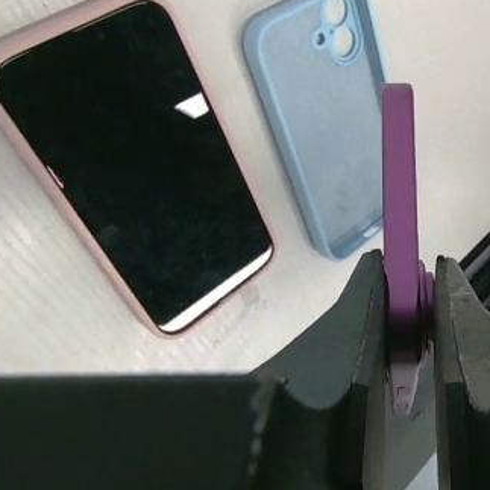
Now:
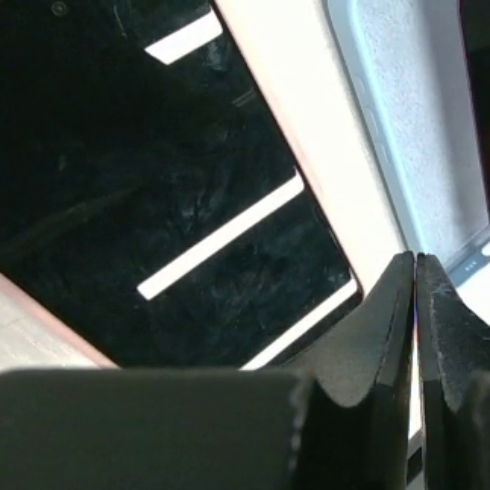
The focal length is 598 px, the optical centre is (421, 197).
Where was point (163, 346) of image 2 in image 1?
[138, 256]
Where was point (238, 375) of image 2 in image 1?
on the gripper
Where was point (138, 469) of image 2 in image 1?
on the gripper
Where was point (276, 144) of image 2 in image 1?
[214, 127]
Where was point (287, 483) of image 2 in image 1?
on the gripper
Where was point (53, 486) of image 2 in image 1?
on the gripper
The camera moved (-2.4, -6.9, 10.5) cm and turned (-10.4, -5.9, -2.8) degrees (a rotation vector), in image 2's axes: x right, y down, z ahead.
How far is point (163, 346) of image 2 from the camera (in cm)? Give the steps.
Match in image 1: (138, 256)
Lens distortion: small
With the camera's turn undone = (138, 256) rotated by (10.4, 5.9, 2.8) degrees = (210, 135)
Shift in y = 135 - 346 = -211 px
Pixels from centre = 135 - 197 = -62 px
Depth = (focal length × move down - pixels from centre × move ahead) / shift = (598 × (-6.9) - (-62) × 10.5) / (-211) = (-4126.2 - (-651)) / (-211) = -3475.2 / (-211) = 16.5 cm
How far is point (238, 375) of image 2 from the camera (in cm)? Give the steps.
Match in image 1: it moves with the camera, so can't triangulate
Depth ≈ 3.5 cm
